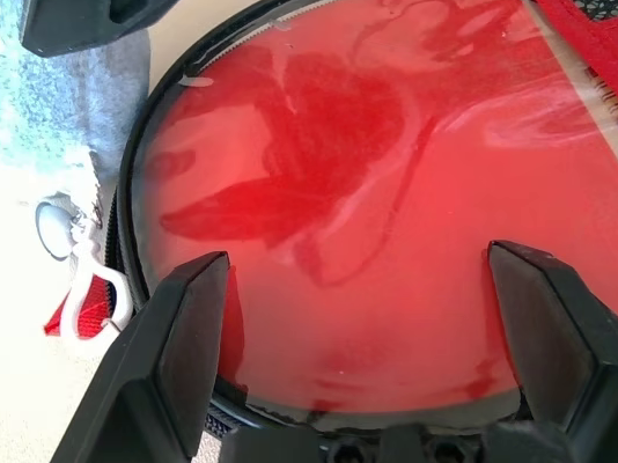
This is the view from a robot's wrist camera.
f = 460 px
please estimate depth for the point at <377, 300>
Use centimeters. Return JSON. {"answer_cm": 13.0}
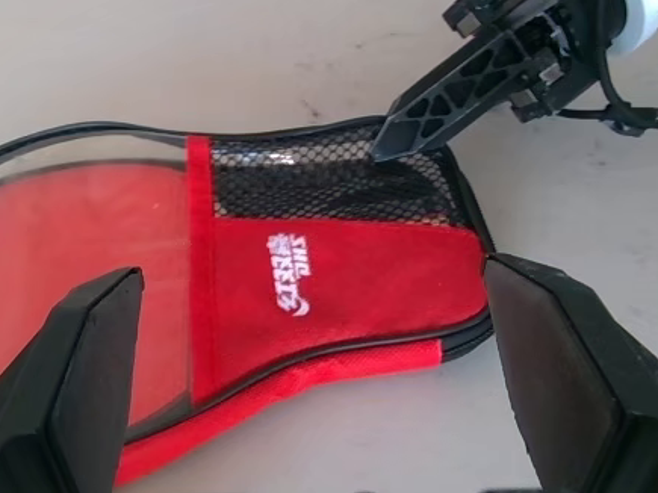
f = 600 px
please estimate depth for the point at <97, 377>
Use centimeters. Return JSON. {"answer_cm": 9.4}
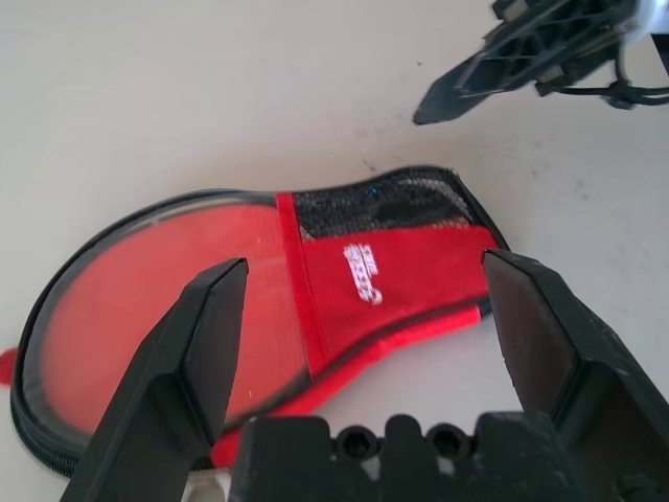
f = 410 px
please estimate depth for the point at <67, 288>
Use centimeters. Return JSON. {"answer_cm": 28.6}
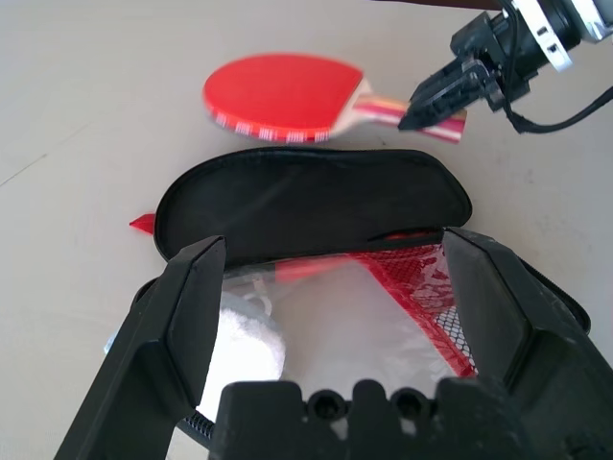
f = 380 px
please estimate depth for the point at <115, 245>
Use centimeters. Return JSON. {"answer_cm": 34.1}
